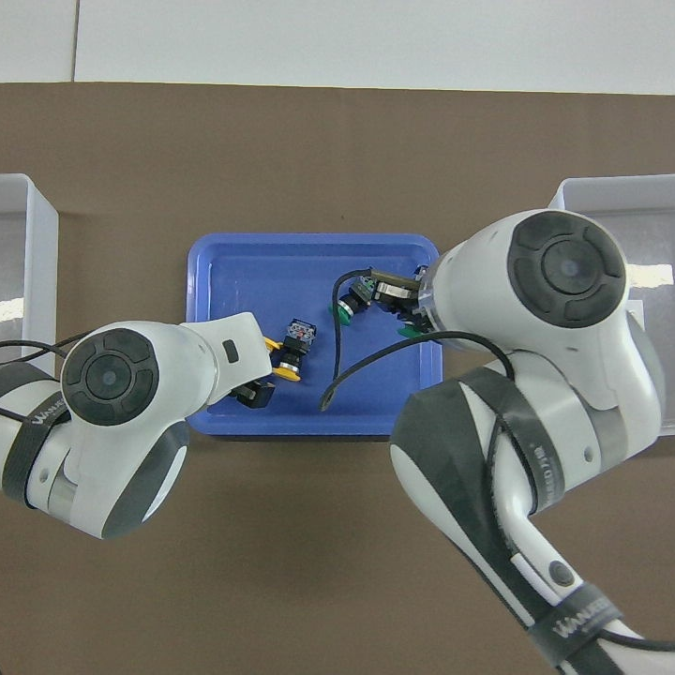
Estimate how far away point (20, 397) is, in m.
0.509
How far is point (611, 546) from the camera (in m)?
0.847
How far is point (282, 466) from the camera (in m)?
0.856
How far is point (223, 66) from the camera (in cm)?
93.5
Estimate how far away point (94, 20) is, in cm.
93.9
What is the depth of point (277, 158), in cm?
91.8
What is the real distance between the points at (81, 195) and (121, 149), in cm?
8.8
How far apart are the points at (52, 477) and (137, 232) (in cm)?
48.0
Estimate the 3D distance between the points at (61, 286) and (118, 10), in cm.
42.3
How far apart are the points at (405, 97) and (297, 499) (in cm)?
58.8
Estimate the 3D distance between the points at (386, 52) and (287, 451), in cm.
59.1
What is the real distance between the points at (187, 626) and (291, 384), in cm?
33.6
